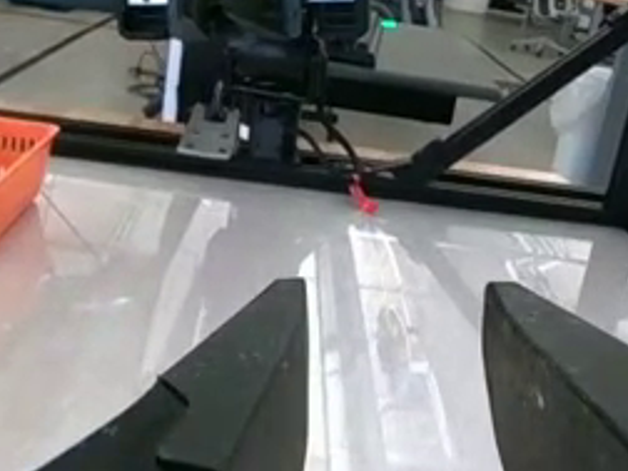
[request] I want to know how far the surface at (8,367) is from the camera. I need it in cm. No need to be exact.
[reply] From where the picture was taken, the surface at (8,367) is about 42 cm away.
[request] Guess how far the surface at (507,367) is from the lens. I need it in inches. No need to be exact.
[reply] The camera is separated from the surface at (507,367) by 4 in.
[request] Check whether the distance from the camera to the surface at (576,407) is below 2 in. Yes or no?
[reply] no
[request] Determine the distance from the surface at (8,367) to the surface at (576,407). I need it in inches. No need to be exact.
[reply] Straight-line distance, the surface at (8,367) to the surface at (576,407): 16 in.
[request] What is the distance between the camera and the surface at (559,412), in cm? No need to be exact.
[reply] Looking through the camera, the surface at (559,412) is about 8 cm away.
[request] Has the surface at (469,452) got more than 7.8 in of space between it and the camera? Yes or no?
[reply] yes
